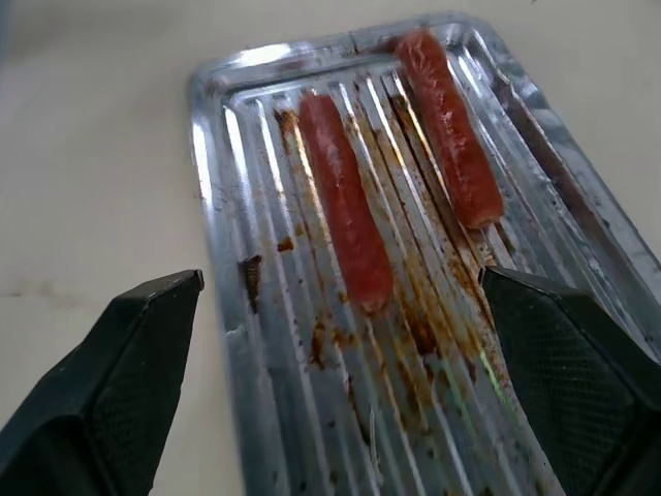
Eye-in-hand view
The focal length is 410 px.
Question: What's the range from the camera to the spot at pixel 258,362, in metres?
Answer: 0.132 m or so.

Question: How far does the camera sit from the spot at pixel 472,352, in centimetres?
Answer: Close to 13.7 cm.

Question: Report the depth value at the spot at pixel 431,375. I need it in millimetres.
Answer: 134 mm or so.

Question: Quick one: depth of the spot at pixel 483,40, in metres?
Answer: 0.195 m or so.

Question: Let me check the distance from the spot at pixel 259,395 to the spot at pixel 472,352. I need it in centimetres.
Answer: 7.2 cm

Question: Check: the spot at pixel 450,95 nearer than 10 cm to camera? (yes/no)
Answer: no

